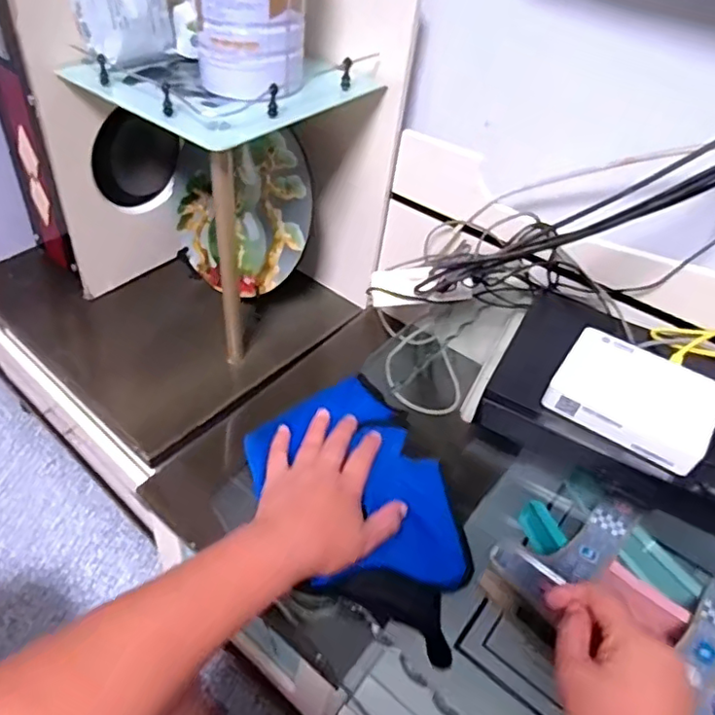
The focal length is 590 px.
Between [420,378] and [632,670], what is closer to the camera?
[632,670]

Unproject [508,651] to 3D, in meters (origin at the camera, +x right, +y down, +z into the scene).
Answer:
(0.161, 0.325, 0.674)

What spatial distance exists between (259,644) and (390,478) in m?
0.35

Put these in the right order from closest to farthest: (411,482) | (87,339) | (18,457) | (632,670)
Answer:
(632,670) < (411,482) < (87,339) < (18,457)

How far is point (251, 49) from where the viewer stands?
2.104ft

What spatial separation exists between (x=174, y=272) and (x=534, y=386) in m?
0.65

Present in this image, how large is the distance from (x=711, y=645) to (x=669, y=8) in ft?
2.11

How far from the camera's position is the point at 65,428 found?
90.0 cm

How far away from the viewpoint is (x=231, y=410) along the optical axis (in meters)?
0.80

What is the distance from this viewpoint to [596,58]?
0.69 metres

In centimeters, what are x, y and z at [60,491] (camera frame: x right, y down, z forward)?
(-55.9, 25.2, 103.4)

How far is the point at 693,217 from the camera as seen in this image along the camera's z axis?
0.70 meters

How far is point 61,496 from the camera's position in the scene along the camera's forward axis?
1.03 m

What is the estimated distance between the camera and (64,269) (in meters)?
0.93

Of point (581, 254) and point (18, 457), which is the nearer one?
point (581, 254)

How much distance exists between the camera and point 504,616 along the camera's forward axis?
0.70 metres

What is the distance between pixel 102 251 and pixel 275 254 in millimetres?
295

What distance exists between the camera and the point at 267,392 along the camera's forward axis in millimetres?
836

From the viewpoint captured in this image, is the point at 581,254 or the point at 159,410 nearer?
the point at 581,254

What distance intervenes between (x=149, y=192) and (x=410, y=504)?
68.3 centimetres

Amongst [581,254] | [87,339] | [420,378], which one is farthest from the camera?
[87,339]

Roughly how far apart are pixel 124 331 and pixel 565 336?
690 mm

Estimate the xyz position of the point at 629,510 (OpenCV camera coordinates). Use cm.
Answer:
(31.8, 18.2, 74.6)
